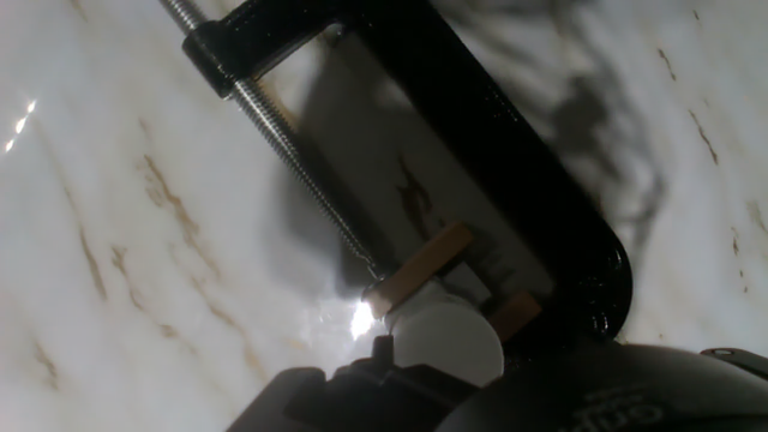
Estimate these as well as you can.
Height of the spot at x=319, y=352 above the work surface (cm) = 0
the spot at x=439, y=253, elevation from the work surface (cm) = 2
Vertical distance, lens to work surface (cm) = 34
